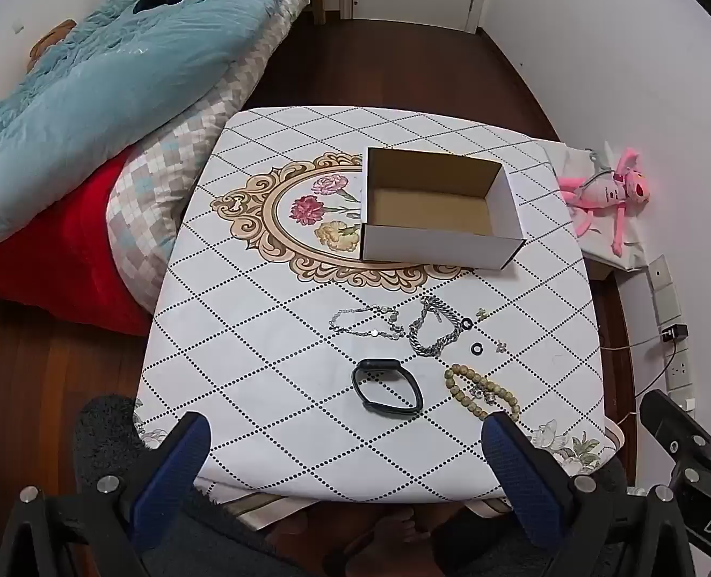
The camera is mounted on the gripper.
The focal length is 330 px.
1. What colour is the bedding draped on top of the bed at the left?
It is light blue.
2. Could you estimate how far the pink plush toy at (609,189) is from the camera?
701 mm.
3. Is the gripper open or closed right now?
The gripper is open.
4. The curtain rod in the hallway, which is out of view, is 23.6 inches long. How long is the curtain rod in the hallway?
The curtain rod is 23.6 inches long.
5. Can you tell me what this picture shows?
A gripper is held over a table with a patterned white cover, on which sit an open box, some bracelets and chains, a black wristband and a few tiny trinkets, with a bed and a plush toy nearby.
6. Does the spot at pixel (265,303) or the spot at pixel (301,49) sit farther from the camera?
The spot at pixel (301,49).
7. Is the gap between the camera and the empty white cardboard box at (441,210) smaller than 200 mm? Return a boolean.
False
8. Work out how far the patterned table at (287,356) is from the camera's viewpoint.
333 mm.
